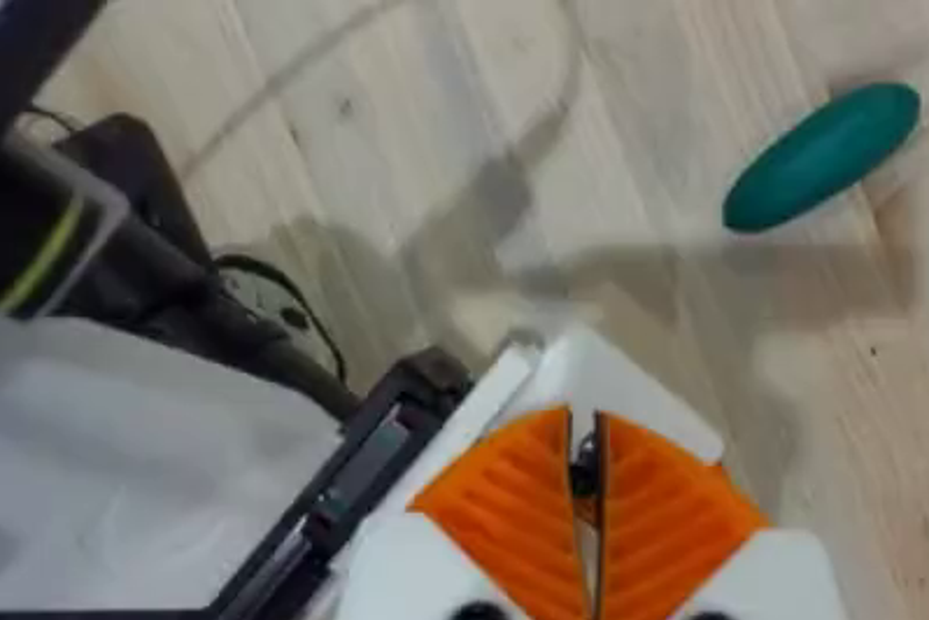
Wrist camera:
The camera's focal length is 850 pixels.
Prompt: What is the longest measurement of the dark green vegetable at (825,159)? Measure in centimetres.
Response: 9.2

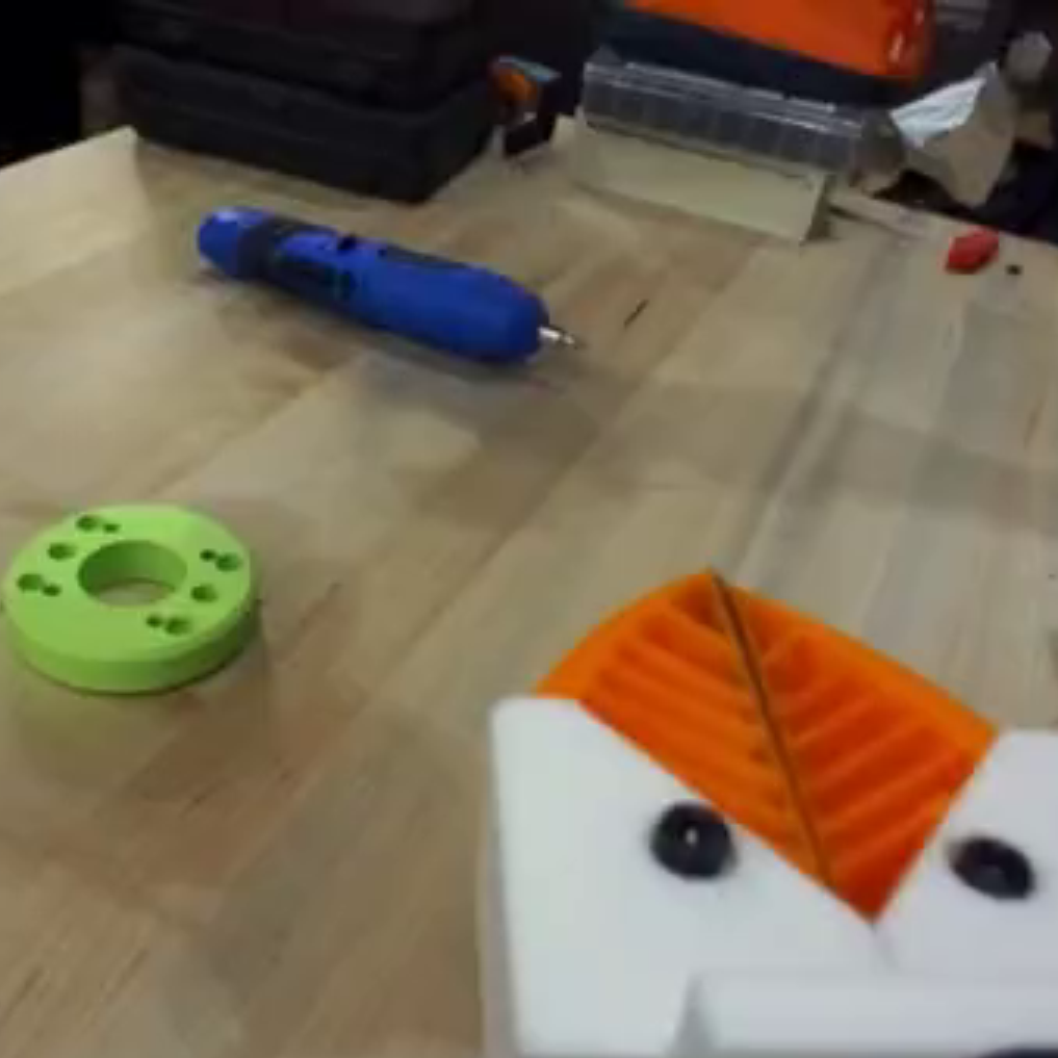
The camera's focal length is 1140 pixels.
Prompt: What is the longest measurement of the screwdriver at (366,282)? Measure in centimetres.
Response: 21.5

